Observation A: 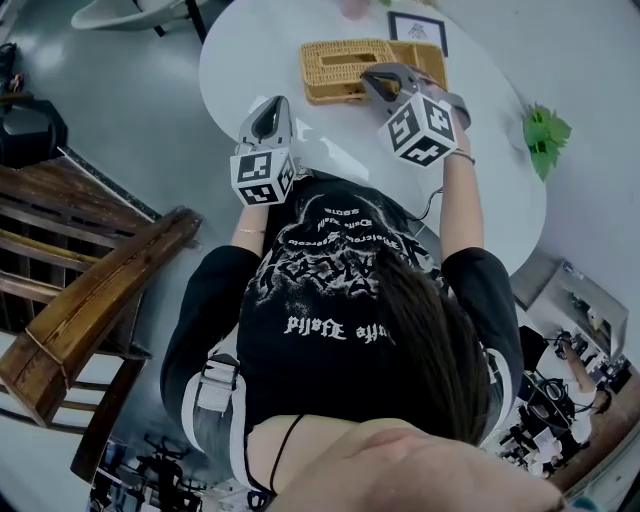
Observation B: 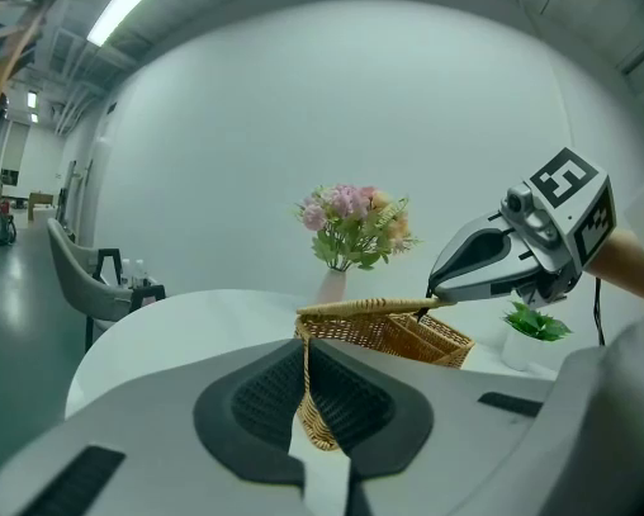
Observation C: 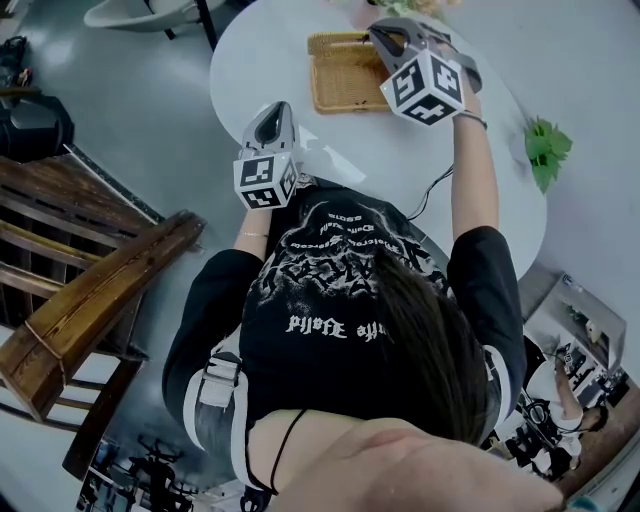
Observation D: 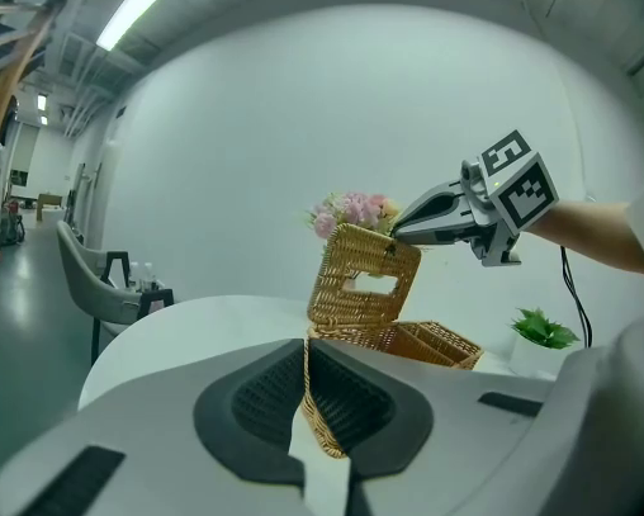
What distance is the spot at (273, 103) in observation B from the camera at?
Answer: 64.8 centimetres
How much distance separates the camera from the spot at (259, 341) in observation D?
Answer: 31.3 centimetres
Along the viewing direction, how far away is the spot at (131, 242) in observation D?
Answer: 99.0 centimetres
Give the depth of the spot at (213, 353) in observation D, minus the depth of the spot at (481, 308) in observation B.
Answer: -27.7 centimetres
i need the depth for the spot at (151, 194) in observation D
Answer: 91.7 centimetres
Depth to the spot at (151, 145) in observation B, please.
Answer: 85.3 centimetres
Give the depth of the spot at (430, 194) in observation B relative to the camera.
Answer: 54.3 centimetres
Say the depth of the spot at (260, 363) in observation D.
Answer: 7.7 centimetres
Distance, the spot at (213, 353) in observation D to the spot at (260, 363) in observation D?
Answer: 23.5 centimetres
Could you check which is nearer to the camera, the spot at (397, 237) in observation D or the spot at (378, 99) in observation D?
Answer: the spot at (397, 237) in observation D
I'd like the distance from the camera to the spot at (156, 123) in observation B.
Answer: 84.7 centimetres
